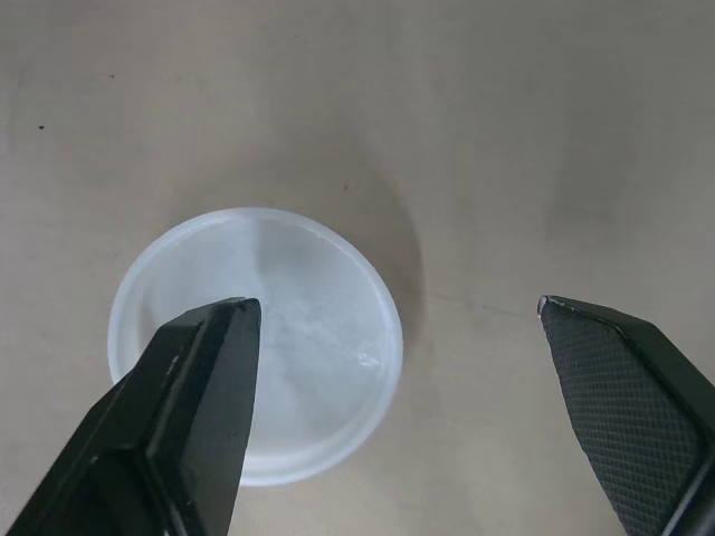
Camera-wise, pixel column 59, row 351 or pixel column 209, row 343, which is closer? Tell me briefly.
Pixel column 209, row 343 is closest.
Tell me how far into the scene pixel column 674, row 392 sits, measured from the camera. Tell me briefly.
It's 2.5 inches away.
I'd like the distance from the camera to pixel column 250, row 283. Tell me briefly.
I'd estimate 4.2 inches.
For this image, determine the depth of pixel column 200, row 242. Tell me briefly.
I'd say 4.1 inches.
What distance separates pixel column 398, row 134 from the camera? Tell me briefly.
About 4.5 inches.
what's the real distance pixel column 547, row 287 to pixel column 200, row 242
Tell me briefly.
The distance is about 3.6 inches.
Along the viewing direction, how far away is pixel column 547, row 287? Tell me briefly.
Estimated at 4.7 inches.
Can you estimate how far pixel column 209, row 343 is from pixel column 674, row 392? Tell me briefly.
roughly 2.8 inches
